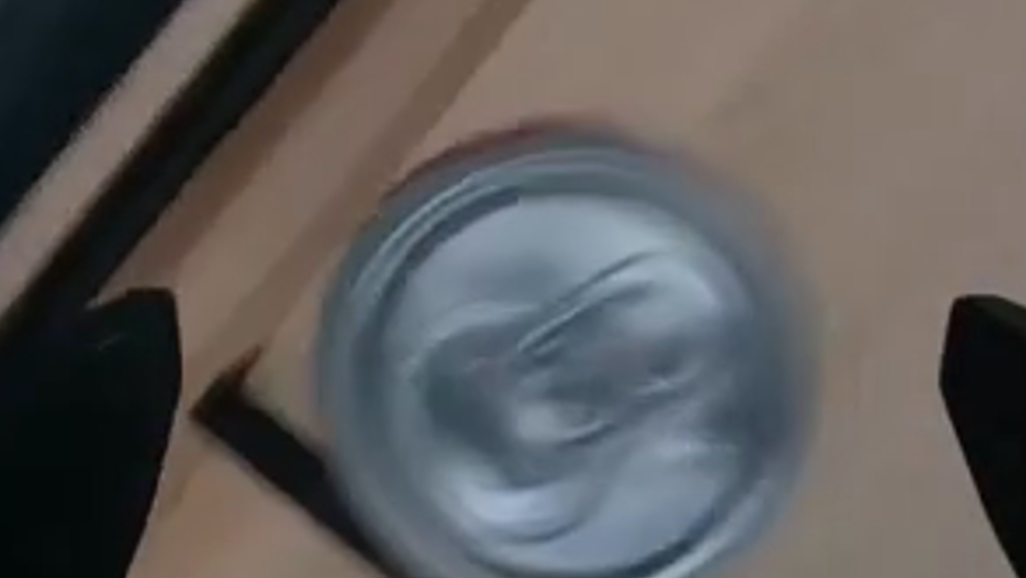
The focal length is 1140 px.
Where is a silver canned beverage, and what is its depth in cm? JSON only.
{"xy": [569, 331], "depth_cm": 13.0}
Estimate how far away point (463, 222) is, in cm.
13.1
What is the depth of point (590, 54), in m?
0.25
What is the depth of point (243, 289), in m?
0.40
